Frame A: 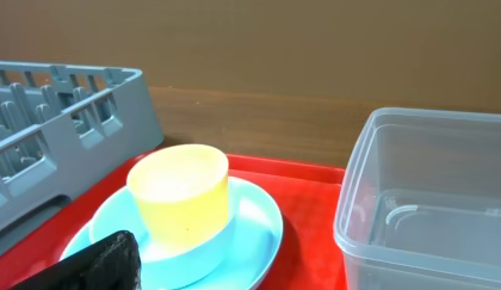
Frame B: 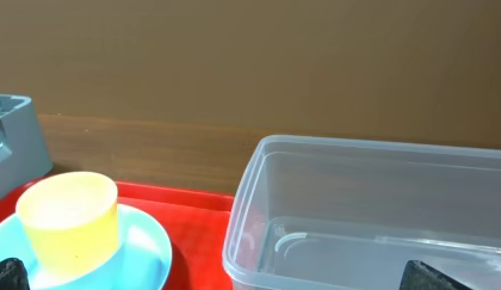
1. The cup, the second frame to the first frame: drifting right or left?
right
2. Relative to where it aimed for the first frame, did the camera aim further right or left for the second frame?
right
